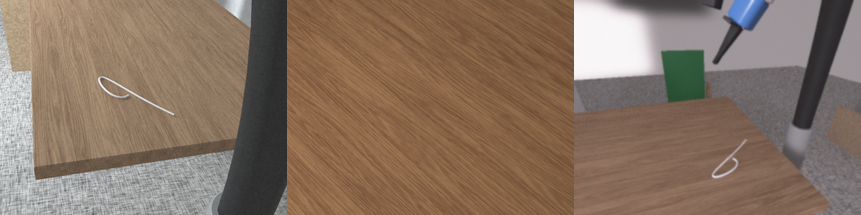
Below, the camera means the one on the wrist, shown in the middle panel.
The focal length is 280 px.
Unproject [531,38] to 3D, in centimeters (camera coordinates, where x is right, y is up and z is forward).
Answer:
(16.2, 11.0, 44.0)

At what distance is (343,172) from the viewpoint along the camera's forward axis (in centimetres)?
42.8

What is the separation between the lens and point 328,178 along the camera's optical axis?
1.410 ft

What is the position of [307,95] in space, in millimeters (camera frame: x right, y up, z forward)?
(-202, 17, 492)

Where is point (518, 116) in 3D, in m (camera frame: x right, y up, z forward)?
(0.131, -0.013, 0.399)

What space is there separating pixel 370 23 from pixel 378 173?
267 mm

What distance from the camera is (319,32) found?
53.5 centimetres

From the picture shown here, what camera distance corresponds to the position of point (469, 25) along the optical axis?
0.474 meters

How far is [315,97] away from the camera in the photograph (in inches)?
19.21

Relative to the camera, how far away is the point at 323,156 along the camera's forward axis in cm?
44.5

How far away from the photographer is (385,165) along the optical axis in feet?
1.369

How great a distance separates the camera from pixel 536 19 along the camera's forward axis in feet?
1.477

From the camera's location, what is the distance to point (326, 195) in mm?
421
